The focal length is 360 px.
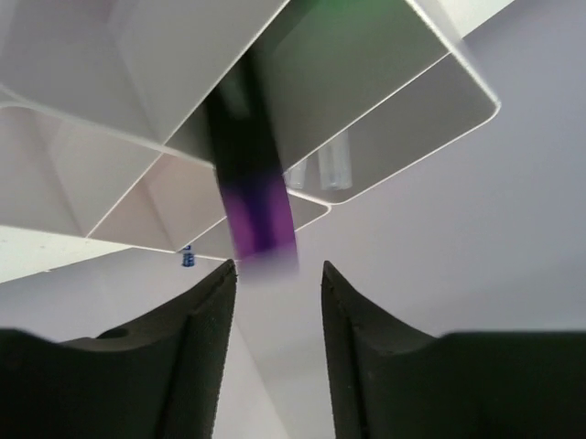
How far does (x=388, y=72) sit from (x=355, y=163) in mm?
66

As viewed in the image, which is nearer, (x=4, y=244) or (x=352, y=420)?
(x=352, y=420)

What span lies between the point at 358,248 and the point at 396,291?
3.62 inches

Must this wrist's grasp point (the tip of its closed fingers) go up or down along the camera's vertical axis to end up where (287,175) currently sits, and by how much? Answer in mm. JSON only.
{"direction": "up", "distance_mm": 40}

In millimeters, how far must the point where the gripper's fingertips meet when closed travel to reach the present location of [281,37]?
97

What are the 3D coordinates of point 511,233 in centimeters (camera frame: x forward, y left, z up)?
(46.1, -28.3, -1.1)

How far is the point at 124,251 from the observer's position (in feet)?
2.327

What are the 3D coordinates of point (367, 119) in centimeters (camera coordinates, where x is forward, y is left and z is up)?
(18.2, -3.8, 5.4)

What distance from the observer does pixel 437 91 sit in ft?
0.529

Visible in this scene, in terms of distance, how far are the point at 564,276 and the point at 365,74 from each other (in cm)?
44.4

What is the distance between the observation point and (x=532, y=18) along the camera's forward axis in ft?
1.341

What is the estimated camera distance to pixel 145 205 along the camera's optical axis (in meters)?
0.230

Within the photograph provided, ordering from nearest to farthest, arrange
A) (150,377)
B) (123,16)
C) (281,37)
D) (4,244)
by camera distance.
(150,377)
(123,16)
(281,37)
(4,244)

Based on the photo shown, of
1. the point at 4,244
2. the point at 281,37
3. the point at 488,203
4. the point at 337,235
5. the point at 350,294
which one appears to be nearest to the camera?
the point at 350,294

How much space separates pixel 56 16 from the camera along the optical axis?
12.7cm

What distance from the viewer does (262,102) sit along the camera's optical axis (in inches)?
6.29

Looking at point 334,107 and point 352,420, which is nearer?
point 352,420

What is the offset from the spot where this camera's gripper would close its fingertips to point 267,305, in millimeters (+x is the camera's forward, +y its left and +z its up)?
(600, 47, -151)

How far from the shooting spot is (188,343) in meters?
0.083

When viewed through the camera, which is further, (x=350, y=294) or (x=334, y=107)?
(x=334, y=107)

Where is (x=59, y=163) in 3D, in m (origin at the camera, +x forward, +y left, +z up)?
(0.196, 0.129, 0.034)

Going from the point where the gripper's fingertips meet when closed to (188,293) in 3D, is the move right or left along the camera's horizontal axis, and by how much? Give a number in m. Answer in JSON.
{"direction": "left", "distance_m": 0.024}

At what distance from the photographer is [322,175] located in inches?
6.73

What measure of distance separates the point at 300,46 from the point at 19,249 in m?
0.433

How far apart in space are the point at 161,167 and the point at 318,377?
0.595 meters

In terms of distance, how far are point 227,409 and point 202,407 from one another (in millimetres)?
712

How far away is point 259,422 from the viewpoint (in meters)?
0.756
